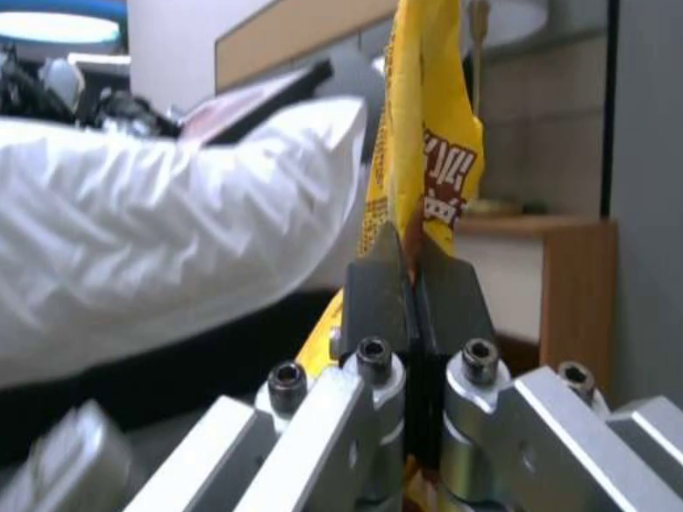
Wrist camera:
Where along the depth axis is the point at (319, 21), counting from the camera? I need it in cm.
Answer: 172.0 cm
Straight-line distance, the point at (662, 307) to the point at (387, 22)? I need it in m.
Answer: 1.014 m
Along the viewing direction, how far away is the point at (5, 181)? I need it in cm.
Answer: 59.6 cm
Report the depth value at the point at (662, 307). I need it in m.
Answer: 0.855 m
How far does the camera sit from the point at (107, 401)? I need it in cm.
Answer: 69.9 cm
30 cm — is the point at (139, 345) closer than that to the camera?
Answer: No
